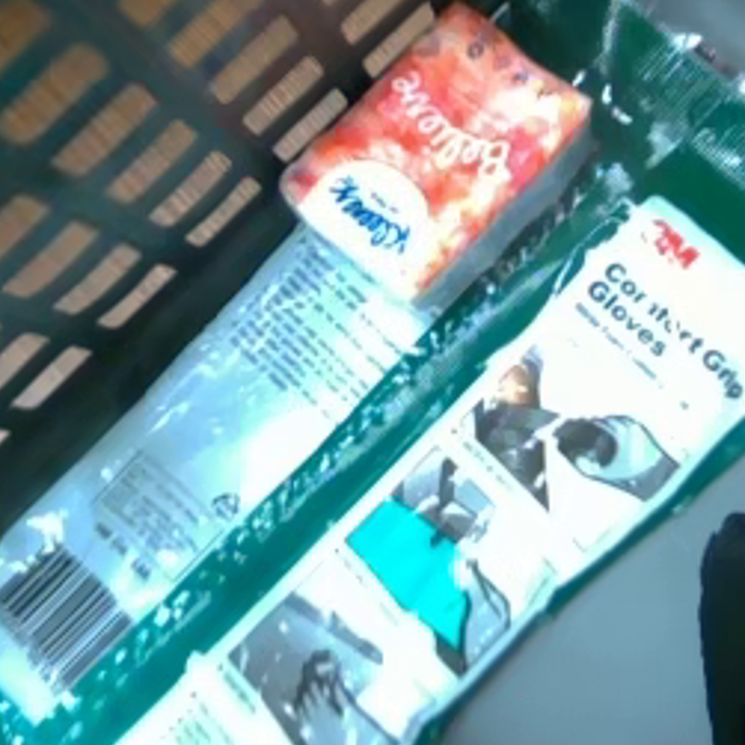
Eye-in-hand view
> How wide must the gripper open to fit around the barcode seen at (x=54, y=606)? A rough figure will do.
30 mm
> Judging from the image, how far is the barcode seen at (x=54, y=606) from the teal packet seen at (x=713, y=265)? A rough figure will do.
211 mm
